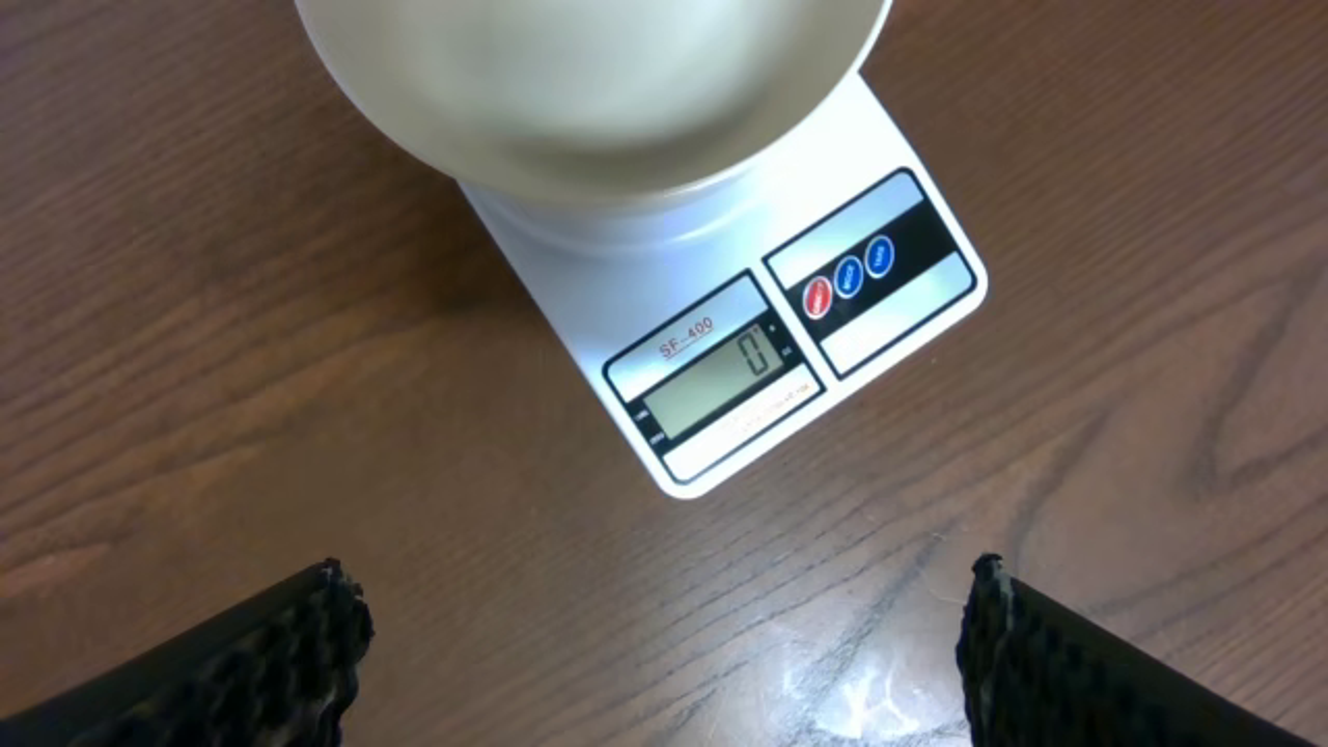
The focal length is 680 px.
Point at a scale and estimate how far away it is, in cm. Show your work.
Position in the image: (739, 299)
Edge pixels: (569, 349), (900, 131)
Size in the image = √((900 − 569)² + (349 − 131)²) = 396 px
Real size ≈ 15.1 cm
Distance from the camera = focal length × real size ÷ size in the image = 680 × 15.1 ÷ 396 = 25.9 cm
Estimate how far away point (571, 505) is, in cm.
26.7
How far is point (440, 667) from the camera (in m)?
0.26
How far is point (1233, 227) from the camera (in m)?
0.28
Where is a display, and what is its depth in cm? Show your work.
Position in the image: (743, 362)
Edge pixels: (656, 420), (770, 344)
Size in the image = √((770 − 656)² + (420 − 344)²) = 137 px
Real size ≈ 5.1 cm
Distance from the camera = focal length × real size ÷ size in the image = 680 × 5.1 ÷ 137 = 25.3 cm
